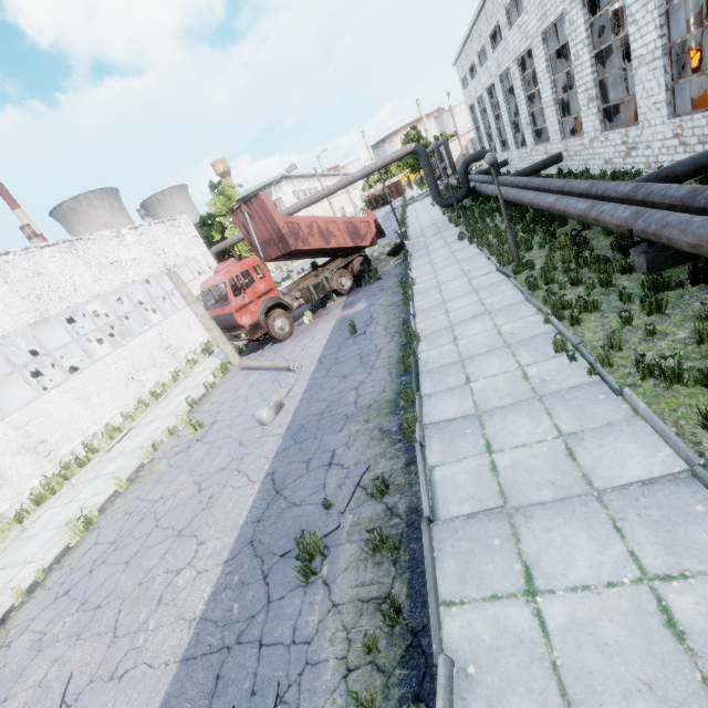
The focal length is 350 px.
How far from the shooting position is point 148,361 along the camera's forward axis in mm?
18281

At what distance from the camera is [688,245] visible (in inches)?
236

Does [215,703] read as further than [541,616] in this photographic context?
Yes

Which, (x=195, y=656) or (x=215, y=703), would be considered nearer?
(x=215, y=703)

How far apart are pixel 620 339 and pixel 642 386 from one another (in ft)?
3.50

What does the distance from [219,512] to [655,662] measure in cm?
655

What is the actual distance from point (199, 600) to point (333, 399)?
4.78m

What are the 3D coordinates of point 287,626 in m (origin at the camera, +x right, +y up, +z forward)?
(-0.82, -3.35, 4.35)

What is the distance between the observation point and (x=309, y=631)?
419 cm

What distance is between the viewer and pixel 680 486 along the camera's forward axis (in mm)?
3799

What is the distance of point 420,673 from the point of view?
3.38 metres

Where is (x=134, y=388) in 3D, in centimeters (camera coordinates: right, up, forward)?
(-1055, -167, 1700)

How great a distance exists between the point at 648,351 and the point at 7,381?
25.6 m

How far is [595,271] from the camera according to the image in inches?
340

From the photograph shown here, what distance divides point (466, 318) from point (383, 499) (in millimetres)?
5922

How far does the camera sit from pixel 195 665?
444 centimetres

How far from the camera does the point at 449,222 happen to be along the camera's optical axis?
2278 centimetres

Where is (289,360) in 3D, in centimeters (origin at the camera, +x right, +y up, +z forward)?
(-241, -23, 1320)

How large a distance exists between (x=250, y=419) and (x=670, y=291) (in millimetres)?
10082

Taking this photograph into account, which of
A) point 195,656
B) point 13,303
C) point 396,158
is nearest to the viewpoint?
point 195,656

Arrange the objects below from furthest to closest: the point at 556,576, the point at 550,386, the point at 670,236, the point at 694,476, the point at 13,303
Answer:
the point at 13,303
the point at 670,236
the point at 550,386
the point at 694,476
the point at 556,576

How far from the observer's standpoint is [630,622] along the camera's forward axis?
3057mm

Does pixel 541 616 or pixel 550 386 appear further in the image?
pixel 550 386
